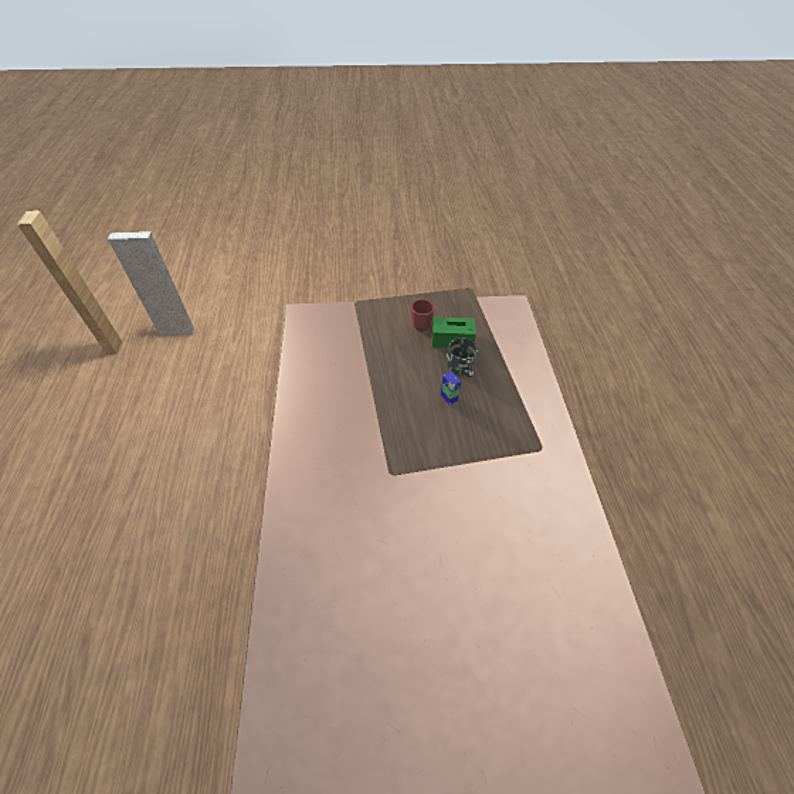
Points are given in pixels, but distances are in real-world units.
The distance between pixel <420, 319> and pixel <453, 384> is 260 millimetres.
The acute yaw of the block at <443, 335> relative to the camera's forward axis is 88 deg.
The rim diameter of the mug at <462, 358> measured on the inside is 72 millimetres.
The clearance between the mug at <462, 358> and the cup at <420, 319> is 108 millimetres.
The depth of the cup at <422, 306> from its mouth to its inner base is 71 millimetres.
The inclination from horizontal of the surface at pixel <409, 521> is 0 deg.
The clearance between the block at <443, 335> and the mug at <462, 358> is 23 millimetres.
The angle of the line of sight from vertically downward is 38 deg.
